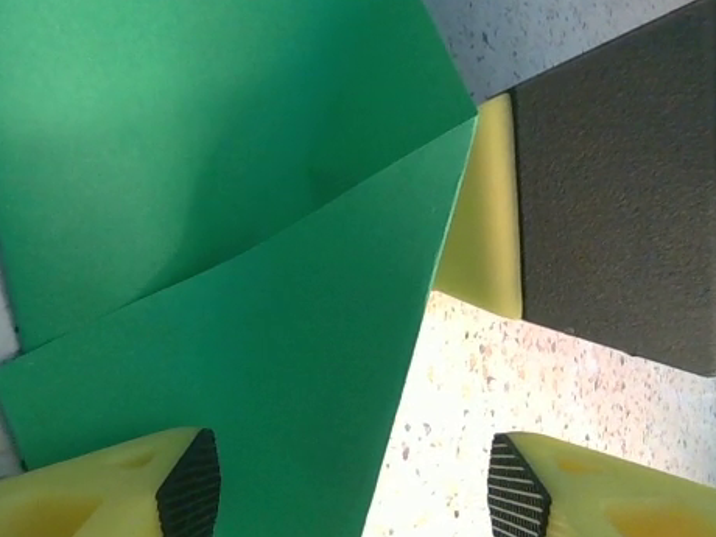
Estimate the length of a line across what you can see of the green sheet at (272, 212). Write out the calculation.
Actual size ≈ 6.7 cm
Endpoints: (0, 256), (458, 183)
Apparent size = √((458 - 0)² + (256 - 183)²) = 464 px
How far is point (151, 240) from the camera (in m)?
0.100
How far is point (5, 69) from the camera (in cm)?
8.8
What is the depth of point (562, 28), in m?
0.243
